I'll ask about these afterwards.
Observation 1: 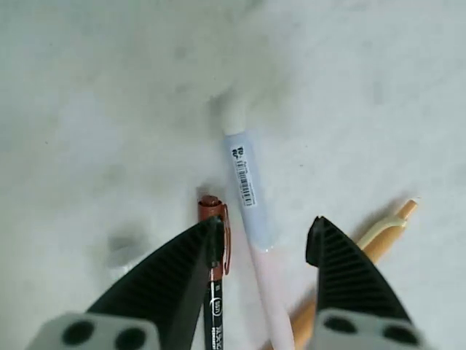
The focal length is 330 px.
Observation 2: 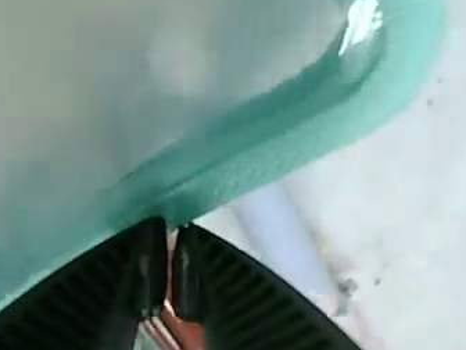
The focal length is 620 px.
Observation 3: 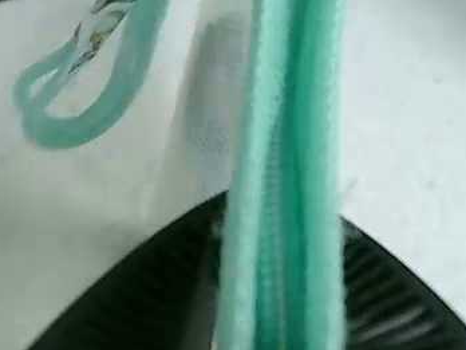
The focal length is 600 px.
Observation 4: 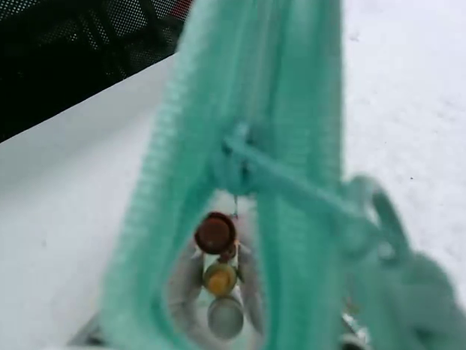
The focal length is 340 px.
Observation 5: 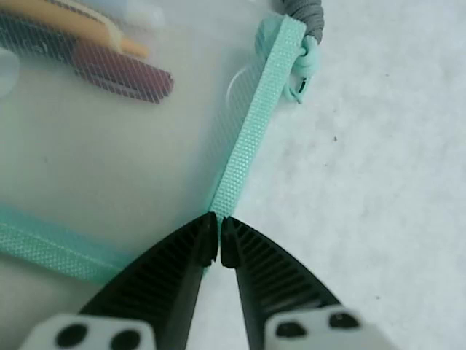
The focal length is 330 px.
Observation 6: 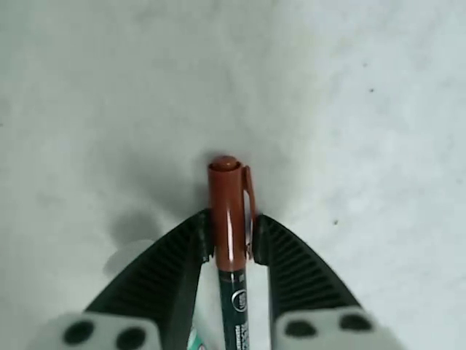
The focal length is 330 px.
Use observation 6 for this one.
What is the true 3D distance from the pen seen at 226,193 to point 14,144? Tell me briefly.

Straight-line distance, the pen seen at 226,193 to point 14,144: 7.5 cm.

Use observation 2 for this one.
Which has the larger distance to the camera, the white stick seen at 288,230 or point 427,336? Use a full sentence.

As for the white stick seen at 288,230 and point 427,336, the farther away is point 427,336.

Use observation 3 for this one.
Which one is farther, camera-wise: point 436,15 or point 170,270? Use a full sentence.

Of point 436,15 and point 170,270, the more distant from the viewpoint is point 436,15.

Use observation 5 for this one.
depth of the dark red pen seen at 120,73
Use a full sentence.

The dark red pen seen at 120,73 has a depth from the camera of 15.4 cm.

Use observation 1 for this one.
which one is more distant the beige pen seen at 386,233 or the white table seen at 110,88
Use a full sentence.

Looking at the beige pen seen at 386,233 and the white table seen at 110,88, the one further back is the beige pen.

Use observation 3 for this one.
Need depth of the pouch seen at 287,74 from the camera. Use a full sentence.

The pouch seen at 287,74 appears at a camera distance of 11.8 cm.

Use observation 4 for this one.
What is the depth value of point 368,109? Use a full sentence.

The distance from the camera to point 368,109 is 33.3 cm.

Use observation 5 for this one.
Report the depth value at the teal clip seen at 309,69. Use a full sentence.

The depth at the teal clip seen at 309,69 is 16.4 cm.

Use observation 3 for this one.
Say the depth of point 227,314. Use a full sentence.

By my estimate, point 227,314 is 10.3 cm from the camera.

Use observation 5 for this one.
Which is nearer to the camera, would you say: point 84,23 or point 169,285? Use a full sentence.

Between point 84,23 and point 169,285, the lens is nearest to point 169,285.

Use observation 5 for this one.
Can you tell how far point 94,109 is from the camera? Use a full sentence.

Point 94,109 has a depth from the camera of 14.7 cm.

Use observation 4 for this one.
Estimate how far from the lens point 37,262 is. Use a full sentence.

Point 37,262 appears at a camera distance of 31.4 cm.

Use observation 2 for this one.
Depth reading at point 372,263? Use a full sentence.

Point 372,263 is at a depth of 15.9 cm.

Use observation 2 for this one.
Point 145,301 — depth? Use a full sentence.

From the lens, point 145,301 is about 11.7 cm away.

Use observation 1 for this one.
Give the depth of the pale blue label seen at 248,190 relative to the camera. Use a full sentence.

In camera coordinates, the pale blue label seen at 248,190 has a depth of 18.8 cm.

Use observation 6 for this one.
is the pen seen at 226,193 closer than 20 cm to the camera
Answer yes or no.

Yes.

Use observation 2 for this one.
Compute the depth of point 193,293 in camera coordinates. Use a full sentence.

Along the camera's viewing axis, point 193,293 is 11.5 cm out.

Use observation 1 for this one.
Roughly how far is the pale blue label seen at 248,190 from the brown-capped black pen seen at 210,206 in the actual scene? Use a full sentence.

The distance separating the pale blue label seen at 248,190 and the brown-capped black pen seen at 210,206 is roughly 2.4 cm.

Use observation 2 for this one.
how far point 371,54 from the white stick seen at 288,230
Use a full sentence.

As the crow flies, point 371,54 to the white stick seen at 288,230 is 4.6 cm.

